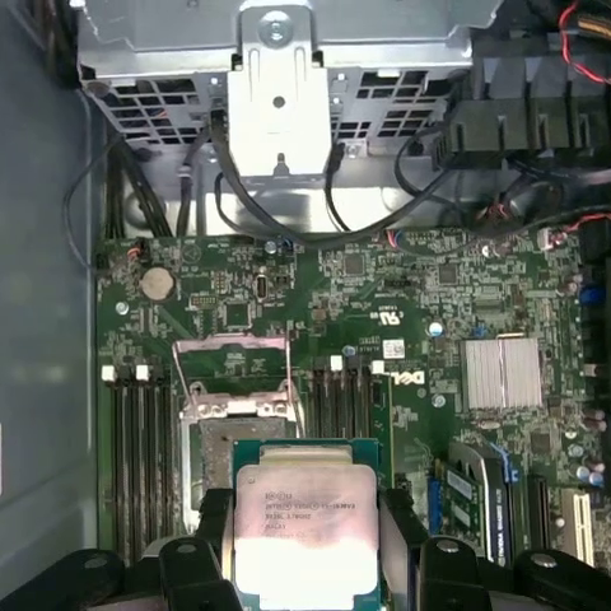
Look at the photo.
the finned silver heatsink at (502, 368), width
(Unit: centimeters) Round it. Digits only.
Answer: 5
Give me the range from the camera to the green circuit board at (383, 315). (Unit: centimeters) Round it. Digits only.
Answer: 31
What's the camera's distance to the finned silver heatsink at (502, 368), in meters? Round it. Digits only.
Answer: 0.30
